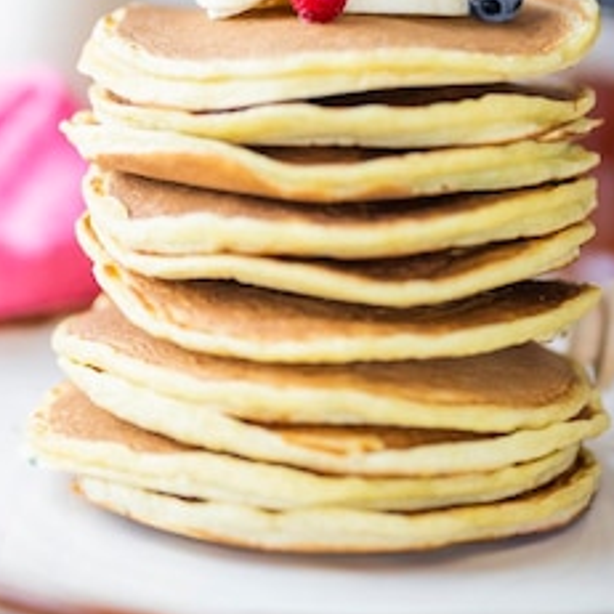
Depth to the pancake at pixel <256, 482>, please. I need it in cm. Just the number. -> 52.2
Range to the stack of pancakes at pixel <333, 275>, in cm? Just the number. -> 52.6
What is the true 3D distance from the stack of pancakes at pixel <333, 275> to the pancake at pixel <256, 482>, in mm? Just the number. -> 41
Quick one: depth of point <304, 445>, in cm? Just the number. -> 52.0
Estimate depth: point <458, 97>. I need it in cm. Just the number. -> 53.7
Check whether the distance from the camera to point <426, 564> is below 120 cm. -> Yep
